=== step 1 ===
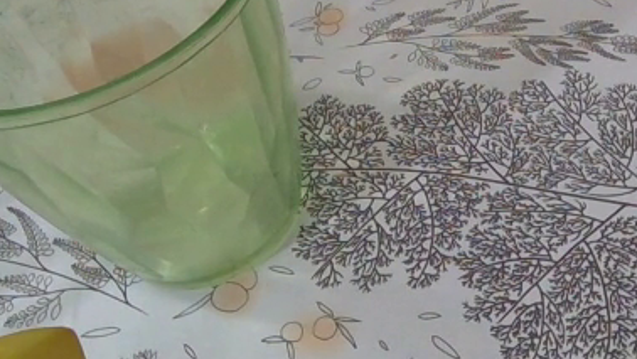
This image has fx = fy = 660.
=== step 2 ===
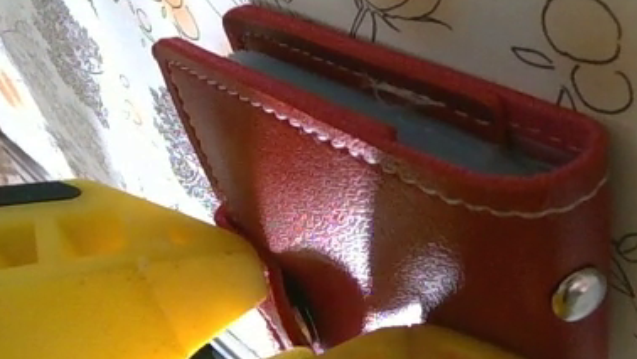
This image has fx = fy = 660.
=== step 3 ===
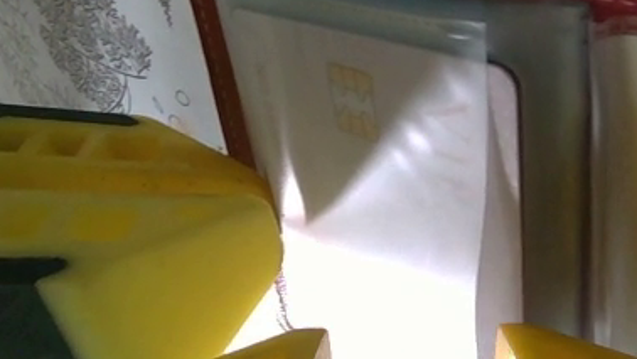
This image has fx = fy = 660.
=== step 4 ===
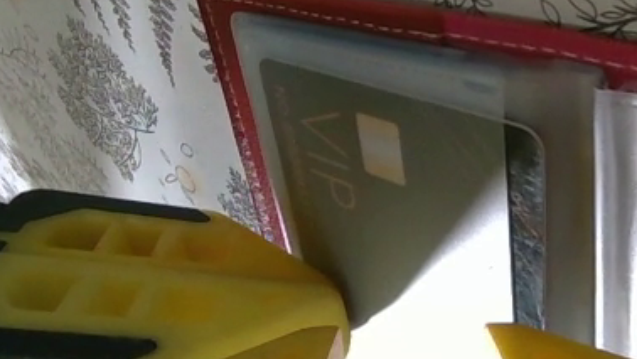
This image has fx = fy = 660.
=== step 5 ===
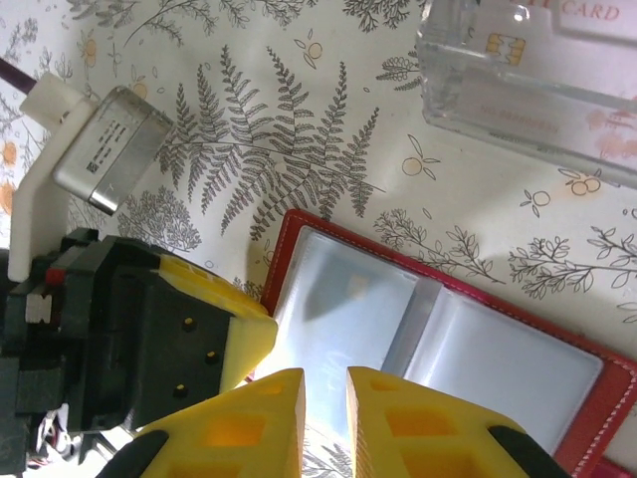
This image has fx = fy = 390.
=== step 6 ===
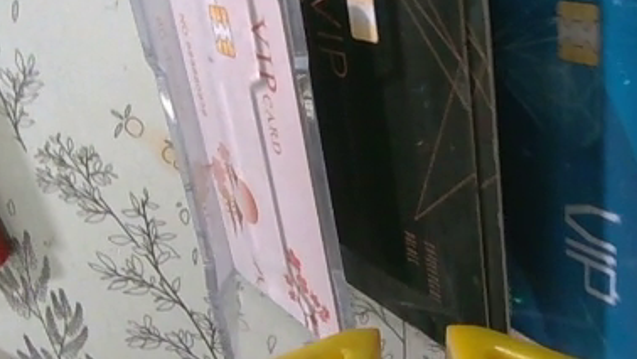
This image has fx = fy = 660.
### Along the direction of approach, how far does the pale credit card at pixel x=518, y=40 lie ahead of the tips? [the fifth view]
68 mm.

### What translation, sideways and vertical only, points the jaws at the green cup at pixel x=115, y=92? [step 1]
53 mm left and 24 mm up.

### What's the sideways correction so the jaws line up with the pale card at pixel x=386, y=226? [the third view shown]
4 mm left.

